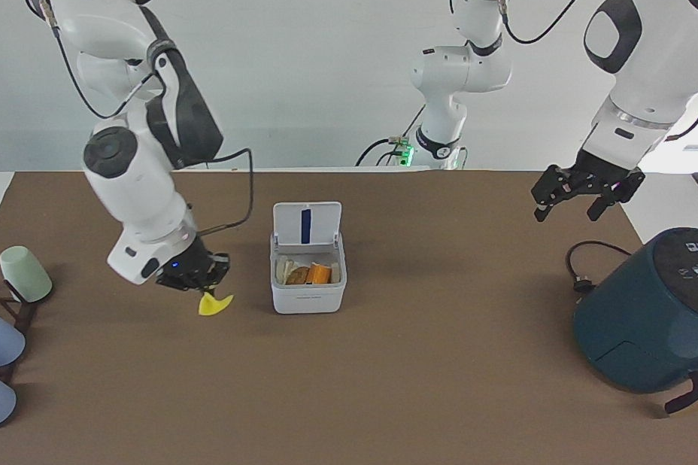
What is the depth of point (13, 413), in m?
0.851
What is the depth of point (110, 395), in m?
0.880
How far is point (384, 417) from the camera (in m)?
0.866
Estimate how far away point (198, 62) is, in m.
1.655
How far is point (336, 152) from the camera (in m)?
2.034
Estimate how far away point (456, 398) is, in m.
0.893
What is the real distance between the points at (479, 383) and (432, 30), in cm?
124.9
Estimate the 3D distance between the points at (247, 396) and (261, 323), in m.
0.155
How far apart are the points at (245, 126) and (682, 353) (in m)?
1.584
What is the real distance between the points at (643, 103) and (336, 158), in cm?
153.0
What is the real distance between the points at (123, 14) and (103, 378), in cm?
64.2
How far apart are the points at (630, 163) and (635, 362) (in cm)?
45.7
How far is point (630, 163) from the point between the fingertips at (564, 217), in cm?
20.2
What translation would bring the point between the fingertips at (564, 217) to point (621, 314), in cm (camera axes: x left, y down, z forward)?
-14.4, 16.7, 7.1
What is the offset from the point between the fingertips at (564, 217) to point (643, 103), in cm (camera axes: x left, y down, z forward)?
2.0, -12.0, -19.9
